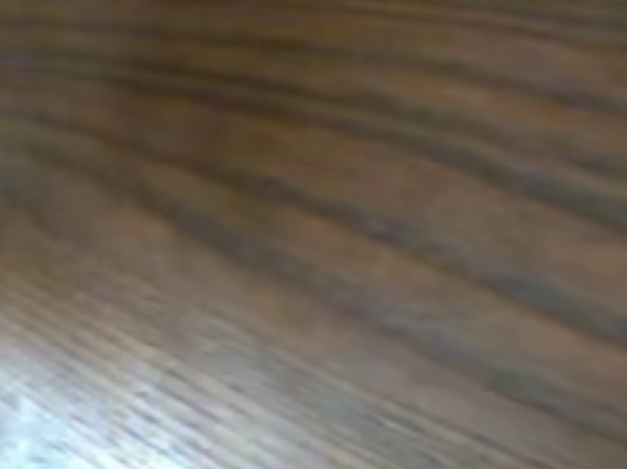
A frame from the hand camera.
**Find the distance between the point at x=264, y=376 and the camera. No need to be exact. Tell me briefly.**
Along the camera's viewing axis, the point at x=264, y=376 is 13 centimetres out.

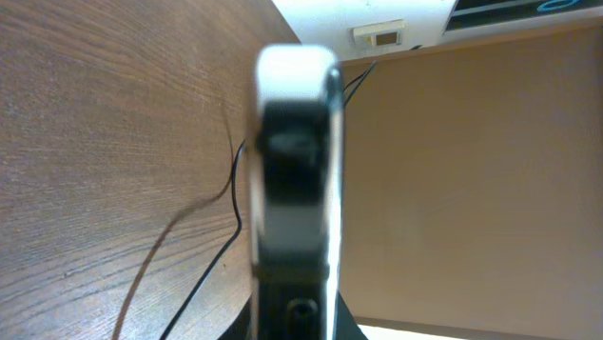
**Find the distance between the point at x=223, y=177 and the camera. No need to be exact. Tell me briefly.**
Along the camera's viewing axis, the point at x=223, y=177 is 39 centimetres out.

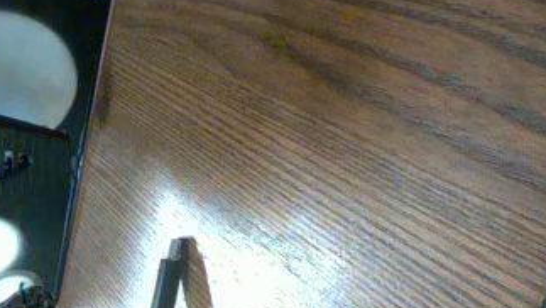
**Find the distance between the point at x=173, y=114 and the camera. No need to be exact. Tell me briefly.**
Along the camera's viewing axis, the point at x=173, y=114 is 19 centimetres out.

